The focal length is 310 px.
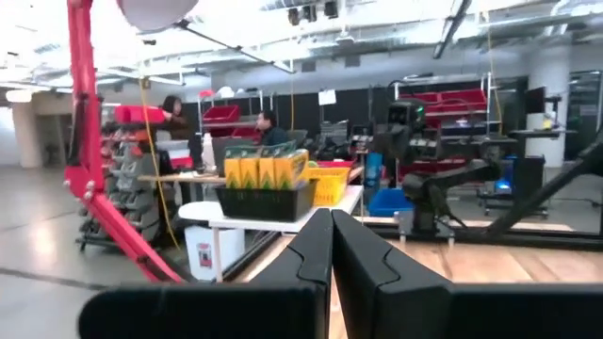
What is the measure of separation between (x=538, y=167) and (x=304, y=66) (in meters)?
3.416

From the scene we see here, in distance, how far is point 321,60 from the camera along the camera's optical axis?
4.849 m

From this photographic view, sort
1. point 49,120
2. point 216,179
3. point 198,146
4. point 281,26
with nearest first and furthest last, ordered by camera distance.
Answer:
point 216,179
point 198,146
point 281,26
point 49,120

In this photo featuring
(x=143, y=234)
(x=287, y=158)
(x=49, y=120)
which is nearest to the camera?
(x=287, y=158)

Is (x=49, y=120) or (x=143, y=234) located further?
(x=49, y=120)

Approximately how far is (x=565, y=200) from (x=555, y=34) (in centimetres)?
239.2

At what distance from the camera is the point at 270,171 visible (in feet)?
1.544

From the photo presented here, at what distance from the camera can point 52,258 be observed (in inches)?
110.24

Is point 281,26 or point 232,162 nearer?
point 232,162

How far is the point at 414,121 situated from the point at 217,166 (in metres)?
2.163

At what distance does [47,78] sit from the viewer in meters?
4.963

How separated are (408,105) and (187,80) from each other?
528.8 centimetres

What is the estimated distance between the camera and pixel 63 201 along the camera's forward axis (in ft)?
14.344

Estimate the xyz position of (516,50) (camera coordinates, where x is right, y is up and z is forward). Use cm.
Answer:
(297.0, 170.3, 421.3)

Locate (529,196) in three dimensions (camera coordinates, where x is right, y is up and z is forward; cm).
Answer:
(49.9, -5.3, 66.7)

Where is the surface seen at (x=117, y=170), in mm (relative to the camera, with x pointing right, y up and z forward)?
(-1662, 12, 2698)

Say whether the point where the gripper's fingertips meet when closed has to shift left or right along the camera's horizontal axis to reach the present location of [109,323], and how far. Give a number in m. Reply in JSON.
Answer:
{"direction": "left", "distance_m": 0.033}

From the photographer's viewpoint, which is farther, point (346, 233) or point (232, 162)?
point (232, 162)

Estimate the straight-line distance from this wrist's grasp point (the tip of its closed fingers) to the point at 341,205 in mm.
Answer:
454

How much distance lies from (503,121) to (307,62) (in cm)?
289.2

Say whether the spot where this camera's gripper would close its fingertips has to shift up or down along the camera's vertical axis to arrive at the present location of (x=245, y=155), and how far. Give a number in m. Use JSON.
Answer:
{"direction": "up", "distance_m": 0.046}

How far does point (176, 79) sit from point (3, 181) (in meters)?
3.341

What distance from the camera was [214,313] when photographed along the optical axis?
3.5cm

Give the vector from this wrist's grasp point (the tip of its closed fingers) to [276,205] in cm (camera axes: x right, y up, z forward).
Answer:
(-5.2, -3.2, 35.5)

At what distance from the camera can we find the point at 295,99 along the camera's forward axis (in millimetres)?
4865

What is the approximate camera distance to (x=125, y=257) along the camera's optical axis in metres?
2.770

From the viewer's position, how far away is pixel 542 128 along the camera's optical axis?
3315 millimetres
